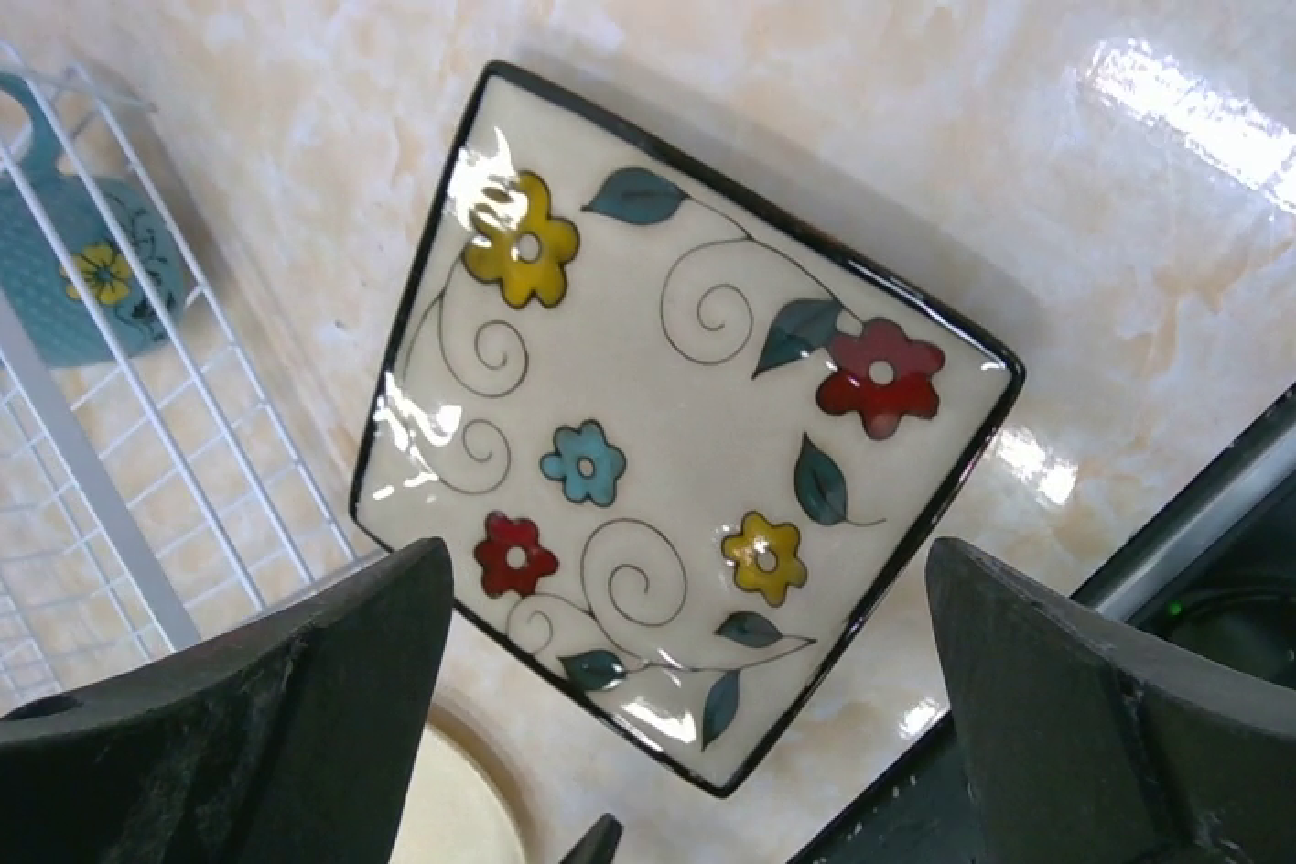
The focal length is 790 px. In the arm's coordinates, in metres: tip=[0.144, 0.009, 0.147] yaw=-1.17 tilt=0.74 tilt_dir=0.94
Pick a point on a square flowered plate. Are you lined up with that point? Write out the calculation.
Square flowered plate: at (685, 416)
Where the gripper would land if it went straight down: (857, 421)
Error right in the picture ≈ -0.064 m
Error up in the picture ≈ -0.005 m
Picture right, in the arm's axes = (cos(yaw), sin(yaw)) = (cos(-1.17), sin(-1.17)) = (0.390, -0.921)
Picture up, in the arm's axes = (-sin(yaw), cos(yaw)) = (0.921, 0.390)
Move = error right × picture right + error up × picture up = -0.064 × (0.390, -0.921) + (-0.005) × (0.921, 0.390) = (-0.030, 0.057) m
Target = tip + move = (0.144, 0.009) + (-0.030, 0.057) = (0.114, 0.066) m
Length of the move = √((-0.030)² + 0.057²) = 0.064 m
Lined up (within 0.02 m)? 0.064 ≥ 0.02, so no
